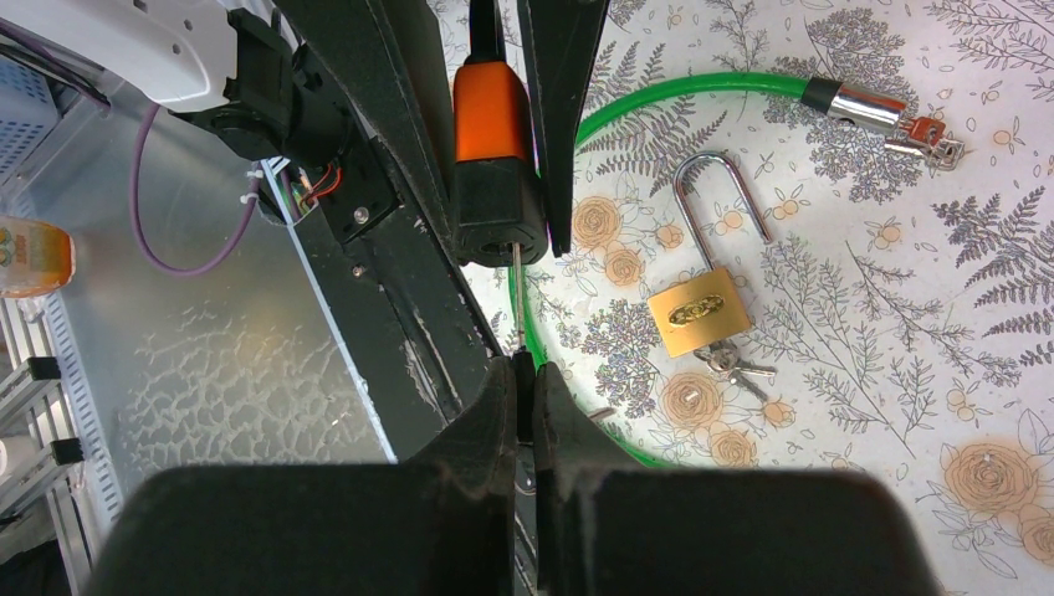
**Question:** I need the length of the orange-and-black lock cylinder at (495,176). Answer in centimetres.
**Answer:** 5.0 centimeters

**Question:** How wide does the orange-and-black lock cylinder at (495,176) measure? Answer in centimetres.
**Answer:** 1.9 centimeters

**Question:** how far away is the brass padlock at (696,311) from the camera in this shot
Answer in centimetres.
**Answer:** 35.8 centimeters

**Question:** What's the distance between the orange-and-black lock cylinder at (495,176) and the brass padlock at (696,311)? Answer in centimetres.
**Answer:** 26.6 centimeters

